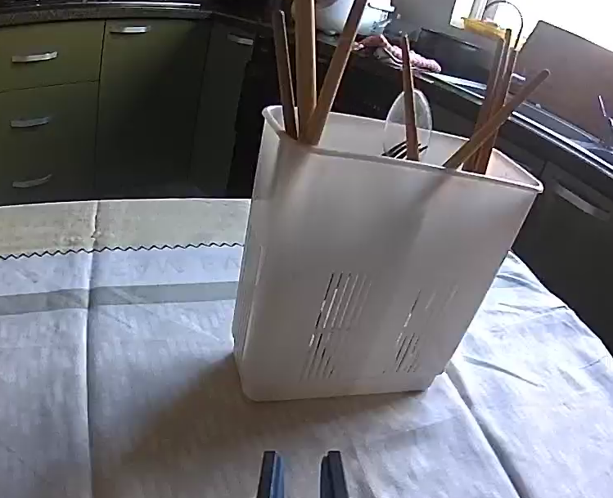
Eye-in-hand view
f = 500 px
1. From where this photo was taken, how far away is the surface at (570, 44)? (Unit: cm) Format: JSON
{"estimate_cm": 130.3}
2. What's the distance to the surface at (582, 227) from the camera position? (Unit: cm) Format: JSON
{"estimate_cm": 87.4}
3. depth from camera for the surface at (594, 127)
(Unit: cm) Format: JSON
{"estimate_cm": 121.7}
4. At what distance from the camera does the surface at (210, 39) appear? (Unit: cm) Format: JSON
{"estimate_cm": 170.6}
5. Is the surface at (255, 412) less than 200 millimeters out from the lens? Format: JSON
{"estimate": false}
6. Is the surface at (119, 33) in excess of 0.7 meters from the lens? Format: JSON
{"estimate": true}
